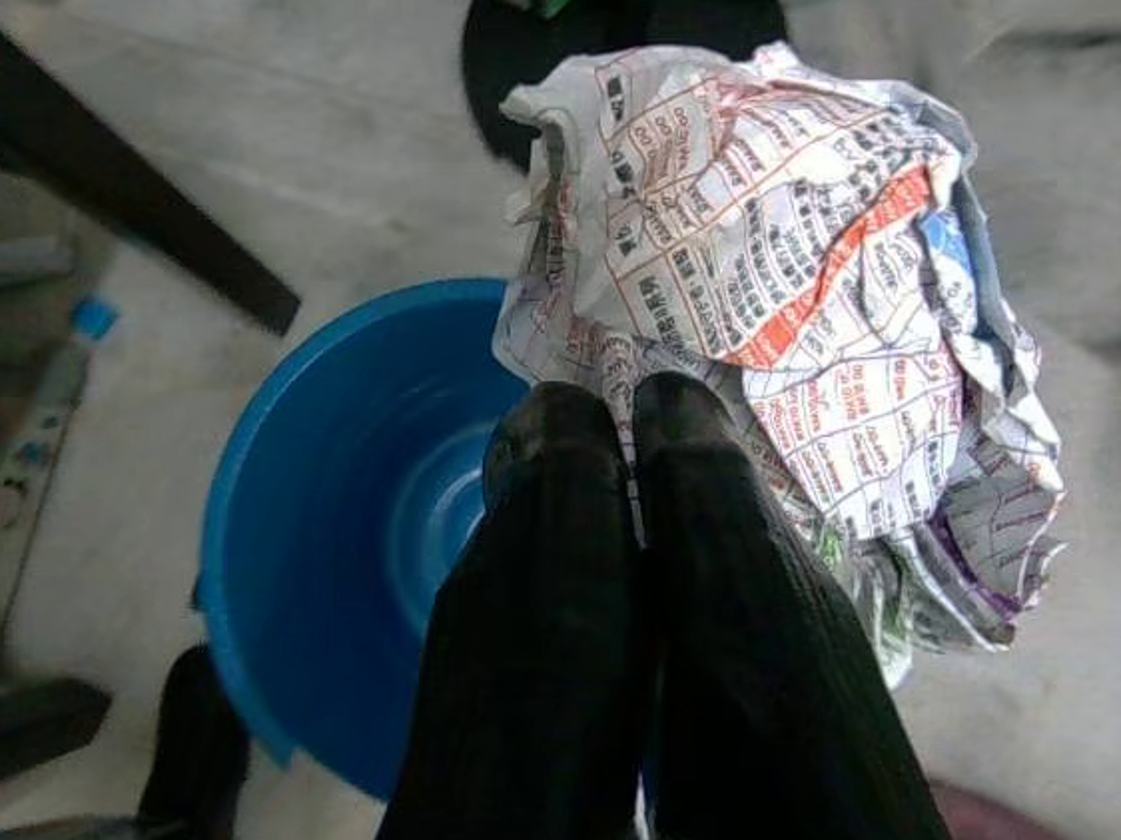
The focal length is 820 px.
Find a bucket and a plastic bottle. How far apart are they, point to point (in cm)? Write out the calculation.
Bucket: pixel (340, 505), depth ≈ 53.0 cm
Plastic bottle: pixel (44, 408), depth ≈ 68.0 cm
Difference in the image plane ≈ 28.9 cm
Depth difference = 68.0 − 53.0 = 15.0 cm
Total distance = √(difference in the image plane² + depth difference²) = √(28.9² + 15.0²) = 32.6 cm
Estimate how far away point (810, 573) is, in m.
0.064
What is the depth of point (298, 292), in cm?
68.9
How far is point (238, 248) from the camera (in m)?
0.567
